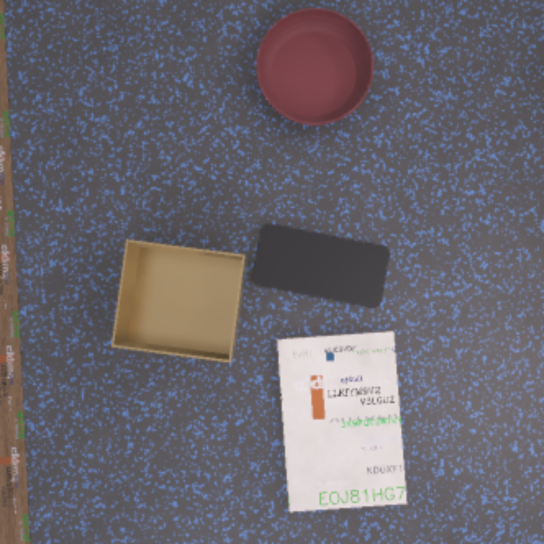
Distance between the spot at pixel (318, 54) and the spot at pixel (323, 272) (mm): 258 mm
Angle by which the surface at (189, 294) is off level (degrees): 0 deg
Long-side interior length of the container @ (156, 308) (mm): 124 mm
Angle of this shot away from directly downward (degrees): 3 deg
